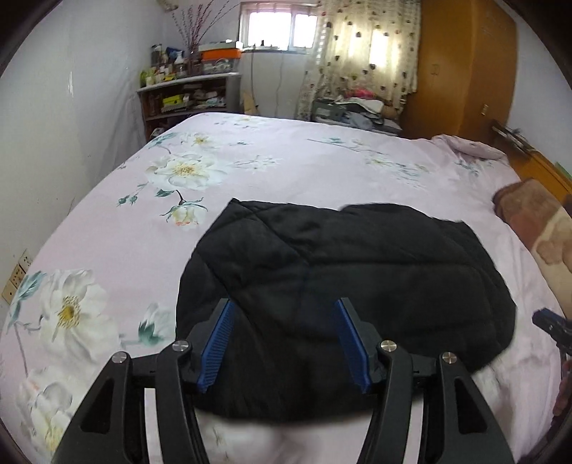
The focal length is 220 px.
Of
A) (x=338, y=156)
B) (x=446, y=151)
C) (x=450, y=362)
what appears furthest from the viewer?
(x=446, y=151)

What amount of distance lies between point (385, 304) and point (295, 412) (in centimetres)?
12.0

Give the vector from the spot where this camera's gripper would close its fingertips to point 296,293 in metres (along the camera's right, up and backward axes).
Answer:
(0.013, -0.007, -0.059)

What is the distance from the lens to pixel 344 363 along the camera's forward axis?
15.0 centimetres

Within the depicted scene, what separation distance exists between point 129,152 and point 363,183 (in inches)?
57.78

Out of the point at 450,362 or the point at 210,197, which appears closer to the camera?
the point at 450,362

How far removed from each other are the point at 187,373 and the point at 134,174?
0.51 metres

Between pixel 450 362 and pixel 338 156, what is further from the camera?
pixel 338 156

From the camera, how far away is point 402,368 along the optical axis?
60 millimetres

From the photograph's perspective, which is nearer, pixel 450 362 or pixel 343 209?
pixel 450 362

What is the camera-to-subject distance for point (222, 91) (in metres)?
1.20

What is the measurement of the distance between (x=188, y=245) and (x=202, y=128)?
57.9 cm

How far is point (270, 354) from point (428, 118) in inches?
71.28

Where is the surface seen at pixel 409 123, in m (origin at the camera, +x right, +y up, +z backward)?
(1.064, 1.021, -1.410)

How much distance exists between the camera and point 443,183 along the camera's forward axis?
2.027 ft

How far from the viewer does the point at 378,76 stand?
1.29 metres

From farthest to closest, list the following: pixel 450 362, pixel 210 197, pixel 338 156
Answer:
pixel 338 156 > pixel 210 197 > pixel 450 362

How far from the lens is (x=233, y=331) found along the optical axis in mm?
169

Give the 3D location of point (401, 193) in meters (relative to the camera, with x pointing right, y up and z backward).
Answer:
(0.323, 0.140, -0.523)

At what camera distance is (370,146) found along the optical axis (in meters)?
0.77

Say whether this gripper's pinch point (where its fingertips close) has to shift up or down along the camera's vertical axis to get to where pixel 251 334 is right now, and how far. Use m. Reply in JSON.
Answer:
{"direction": "down", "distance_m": 0.038}

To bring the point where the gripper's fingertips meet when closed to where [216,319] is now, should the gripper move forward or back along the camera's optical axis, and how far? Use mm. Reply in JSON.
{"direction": "back", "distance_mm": 33}

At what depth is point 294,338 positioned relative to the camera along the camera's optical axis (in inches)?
6.37

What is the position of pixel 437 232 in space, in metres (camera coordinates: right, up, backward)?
(0.216, 0.018, -0.253)

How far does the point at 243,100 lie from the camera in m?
1.42

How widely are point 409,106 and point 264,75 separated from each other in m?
1.23

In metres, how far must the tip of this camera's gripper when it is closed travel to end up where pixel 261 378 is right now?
0.07
